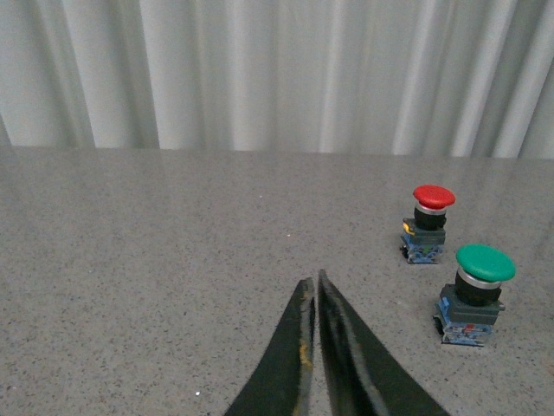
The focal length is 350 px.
Input: What is the distance between the camera and the spot at (414, 342)? Roughly is fine.
Output: 27 centimeters, roughly.
Input: Compute the depth of the spot at (312, 197) in camera coordinates. Roughly is fine.
Output: I'd estimate 49 centimeters.
Input: depth of the spot at (74, 23)
Roughly is fine.
Output: Maybe 56 centimeters.
Input: I need to know which of the spot at (520, 199) and the spot at (388, 61) is farther from the camera.
Output: The spot at (388, 61) is the more distant one.
Input: What's the distance between the spot at (208, 200) and the spot at (74, 23)? Roughly is fine.
Output: 38 centimeters
Input: how far is it the spot at (414, 342) to the spot at (312, 197)
Roughly is fine.
Output: Roughly 26 centimeters.
Input: Tell me the distance from the viewpoint to the spot at (216, 231). Roughly is fine.
Output: 41 centimeters, roughly.
Input: What is the depth value of the spot at (208, 200)? Roughly is fine.
Output: 48 centimeters.
